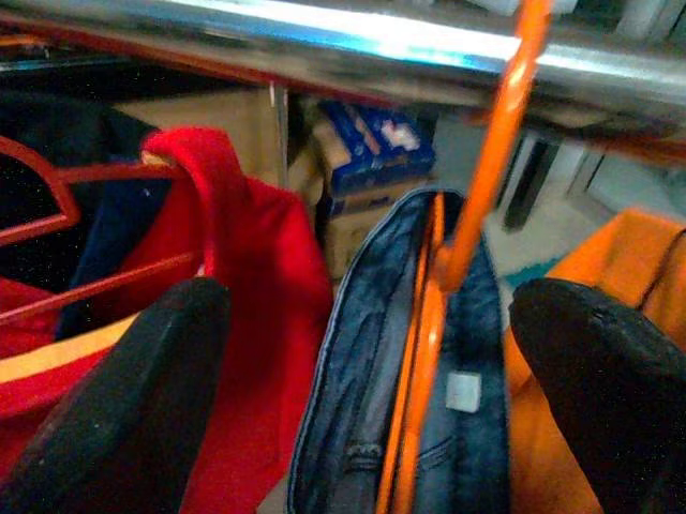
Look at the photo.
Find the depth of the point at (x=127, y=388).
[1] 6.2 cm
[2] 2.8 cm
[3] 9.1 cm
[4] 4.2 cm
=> [1]
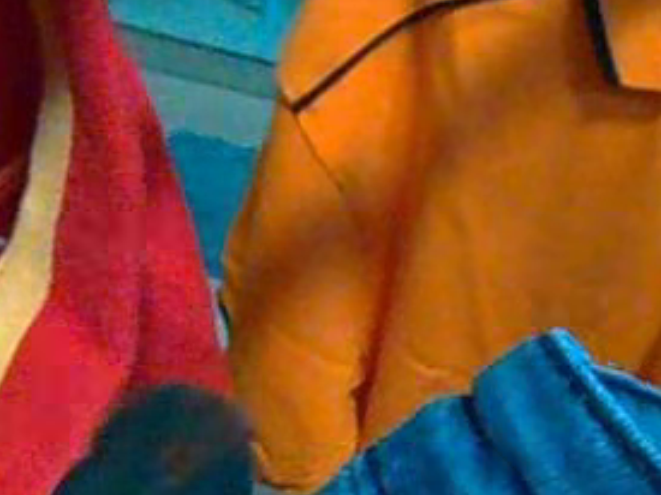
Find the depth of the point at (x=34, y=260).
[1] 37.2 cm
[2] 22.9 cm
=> [2]
